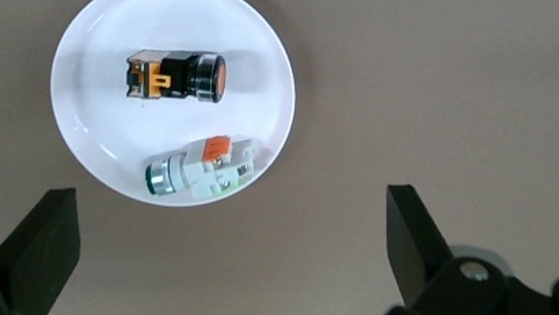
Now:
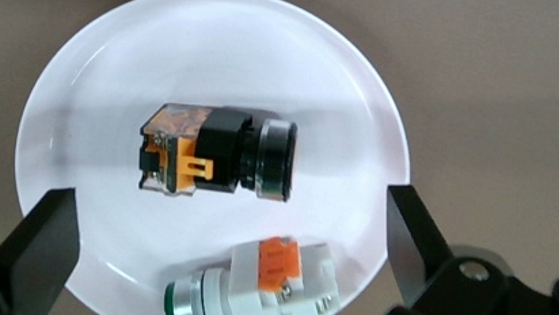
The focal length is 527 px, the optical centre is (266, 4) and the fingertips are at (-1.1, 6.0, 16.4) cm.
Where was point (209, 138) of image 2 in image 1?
[168, 63]
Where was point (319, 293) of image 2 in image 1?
[240, 163]
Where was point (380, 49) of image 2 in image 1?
[279, 15]
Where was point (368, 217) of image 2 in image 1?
[274, 121]
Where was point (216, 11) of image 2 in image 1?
out of view
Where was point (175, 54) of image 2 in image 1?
[148, 19]
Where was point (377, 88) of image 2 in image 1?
[276, 41]
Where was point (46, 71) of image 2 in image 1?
[68, 31]
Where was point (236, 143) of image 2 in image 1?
[184, 66]
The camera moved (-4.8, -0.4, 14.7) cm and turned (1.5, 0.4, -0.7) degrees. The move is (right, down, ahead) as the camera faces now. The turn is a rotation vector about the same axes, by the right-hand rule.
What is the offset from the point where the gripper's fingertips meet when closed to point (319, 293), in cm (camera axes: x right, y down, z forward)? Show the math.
In image 1: (240, 163)
Lens distortion: small
Without the rotation = (240, 163) rotated by (-1.5, -0.4, 0.7) degrees = (234, 178)
Parallax in y = 178 - 293 = -115 px
Pixels from centre = 178 - 4 = 174 px
Depth = (focal length · move down - pixels from centre · move ahead) / parallax = (527 · (-0.4) - 174 · 14.7) / (-115) = (-210.8 - 2557.8) / (-115) = -2768.6 / (-115) = 24.1 cm
Right of the camera ≈ 2.5 cm
Down from the camera ≈ 13.4 cm
Offset = (right, down, depth) - fingertips = (2.5, 13.4, 24.1) - (-1.1, 6.0, 16.4) = (3.6, 7.4, 7.7) cm
Would the fingertips close on that exact spot? no
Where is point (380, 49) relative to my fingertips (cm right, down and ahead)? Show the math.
In image 1: (279, 15)
Lens distortion: small
Without the rotation = (279, 15) rotated by (-1.5, -0.4, 0.7) degrees = (275, 29)
Parallax in x = 275 - 380 = -105 px
Pixels from centre = 275 - 266 = 9 px
Depth = (focal length · move right - pixels from centre · move ahead) / parallax = (527 · (-4.8) - 9 · 14.7) / (-105) = (-2529.6 - 132.3) / (-105) = -2661.9 / (-105) = 25.4 cm
Right of the camera = (x - centre x) · depth / focal length = (380 - 266) · 25.4 / 527 = 5.5 cm
Down from the camera = (y - centre y) · depth / focal length = (49 - 4) · 25.4 / 527 = 2.2 cm
Offset = (right, down, depth) - fingertips = (5.5, 2.2, 25.4) - (-1.1, 6.0, 16.4) = (6.6, -3.8, 9.0) cm
Would the fingertips close on that exact spot? no
